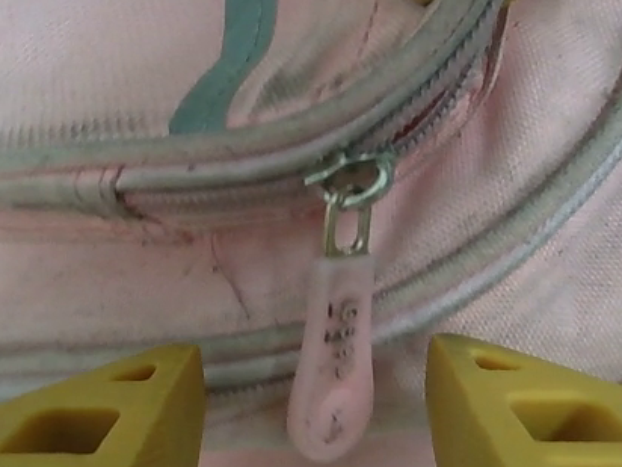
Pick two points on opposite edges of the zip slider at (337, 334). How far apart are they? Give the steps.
True span ≈ 4.4 cm
Edges: (327, 461), (351, 159)
Span in the image = sqrt((351 - 327)^2 + (461 - 159)^2) = 303 px
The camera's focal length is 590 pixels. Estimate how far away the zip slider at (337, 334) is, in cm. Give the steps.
Depth = focal length * true span / span in the image = 590 * 4.4 / 303 = 8.6 cm
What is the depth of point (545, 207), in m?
0.091
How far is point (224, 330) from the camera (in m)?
0.100
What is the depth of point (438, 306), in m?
0.090
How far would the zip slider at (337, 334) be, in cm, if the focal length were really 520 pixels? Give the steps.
Depth = focal length * true span / span in the image = 520 * 4.4 / 303 = 7.6 cm
